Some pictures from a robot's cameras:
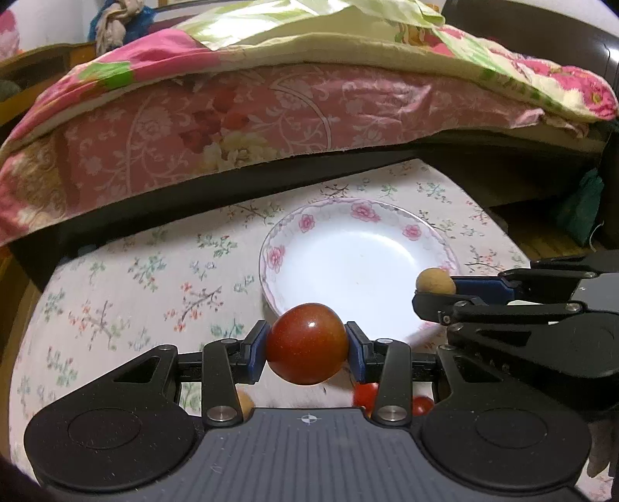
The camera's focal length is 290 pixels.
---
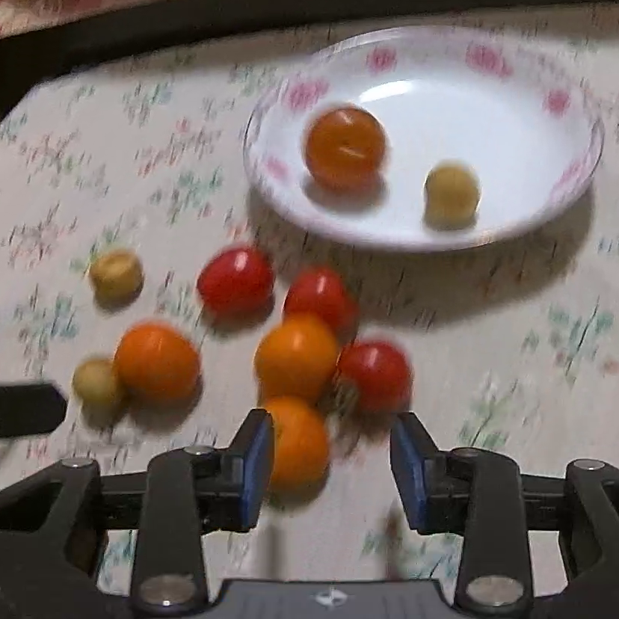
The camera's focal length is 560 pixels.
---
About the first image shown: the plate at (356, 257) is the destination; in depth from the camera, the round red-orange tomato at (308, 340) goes farther
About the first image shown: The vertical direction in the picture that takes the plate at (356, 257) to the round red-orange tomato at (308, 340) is down.
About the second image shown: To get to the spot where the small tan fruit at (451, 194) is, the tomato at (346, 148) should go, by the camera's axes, 4.6 cm right, 2.4 cm down and 1.4 cm back.
